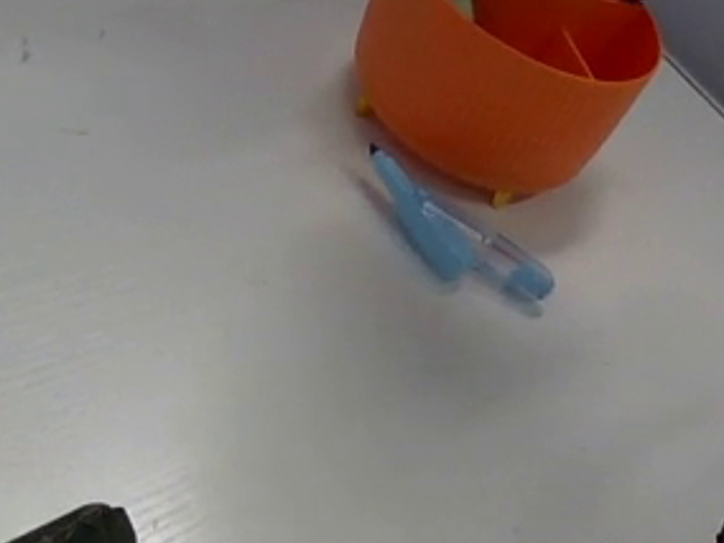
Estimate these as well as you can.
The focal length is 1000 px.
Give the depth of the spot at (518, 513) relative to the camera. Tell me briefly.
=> 41 centimeters.
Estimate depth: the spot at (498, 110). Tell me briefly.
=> 49 centimeters from the camera.
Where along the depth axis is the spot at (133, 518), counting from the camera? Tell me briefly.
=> Approximately 34 centimeters.
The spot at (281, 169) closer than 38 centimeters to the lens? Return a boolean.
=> false
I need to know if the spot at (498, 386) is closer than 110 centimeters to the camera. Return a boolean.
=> true
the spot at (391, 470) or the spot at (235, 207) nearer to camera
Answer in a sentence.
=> The nearer one is the spot at (391, 470).
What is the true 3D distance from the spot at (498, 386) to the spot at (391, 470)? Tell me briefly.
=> 8 centimeters or so.
